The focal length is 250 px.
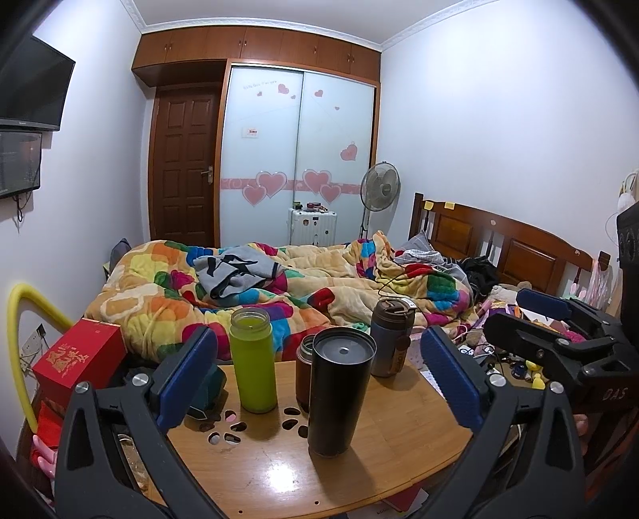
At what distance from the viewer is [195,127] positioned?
87.71 inches

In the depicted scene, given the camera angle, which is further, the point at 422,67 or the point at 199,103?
the point at 199,103

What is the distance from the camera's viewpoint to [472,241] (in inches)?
51.20

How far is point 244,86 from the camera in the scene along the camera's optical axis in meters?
1.782

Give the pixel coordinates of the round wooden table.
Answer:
(271, 467)

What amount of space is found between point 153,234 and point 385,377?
299.2 centimetres

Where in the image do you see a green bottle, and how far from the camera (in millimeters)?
(254, 359), 309 millimeters

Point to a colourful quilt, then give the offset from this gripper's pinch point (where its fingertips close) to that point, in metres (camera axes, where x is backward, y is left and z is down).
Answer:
(280, 288), offset (-0.804, 0.151, 0.081)

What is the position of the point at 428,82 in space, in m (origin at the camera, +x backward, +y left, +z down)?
(-1.454, -0.878, -1.418)

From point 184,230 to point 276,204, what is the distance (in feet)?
4.064

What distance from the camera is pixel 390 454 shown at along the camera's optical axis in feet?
0.890

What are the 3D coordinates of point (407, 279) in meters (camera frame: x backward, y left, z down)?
(-0.966, -0.360, 0.090)

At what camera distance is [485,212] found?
46.56 inches

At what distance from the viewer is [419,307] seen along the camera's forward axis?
0.894m

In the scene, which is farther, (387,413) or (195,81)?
(195,81)

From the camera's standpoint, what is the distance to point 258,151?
2.053m

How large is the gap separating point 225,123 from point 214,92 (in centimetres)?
79.6

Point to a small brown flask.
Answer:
(304, 373)

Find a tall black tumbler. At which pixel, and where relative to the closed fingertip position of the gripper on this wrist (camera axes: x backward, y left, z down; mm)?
(339, 389), offset (-83, -20, 93)

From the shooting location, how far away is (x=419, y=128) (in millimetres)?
1677

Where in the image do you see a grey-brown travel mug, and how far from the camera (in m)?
(389, 340), 0.419 m

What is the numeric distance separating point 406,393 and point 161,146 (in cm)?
306.4

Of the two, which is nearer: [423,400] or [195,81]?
[423,400]
